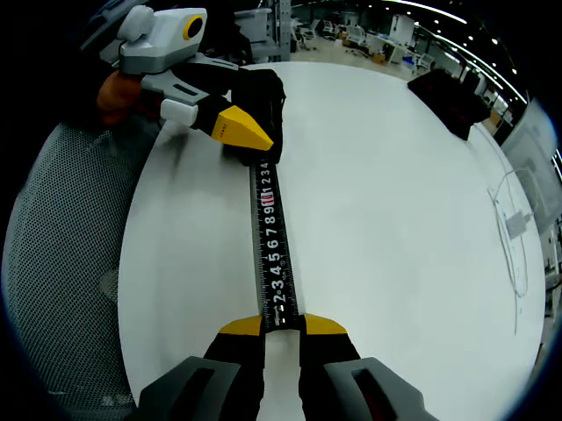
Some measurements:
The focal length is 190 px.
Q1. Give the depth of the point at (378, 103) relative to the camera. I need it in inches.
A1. 9.8 in or so.

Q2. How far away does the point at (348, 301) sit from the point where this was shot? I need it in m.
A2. Somewhere near 0.130 m.

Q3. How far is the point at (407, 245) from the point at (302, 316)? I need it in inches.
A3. Close to 4.7 in.

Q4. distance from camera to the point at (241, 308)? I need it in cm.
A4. Around 12.9 cm.

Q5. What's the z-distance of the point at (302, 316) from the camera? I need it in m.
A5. Approximately 0.104 m.

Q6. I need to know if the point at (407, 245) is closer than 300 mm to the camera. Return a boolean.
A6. true

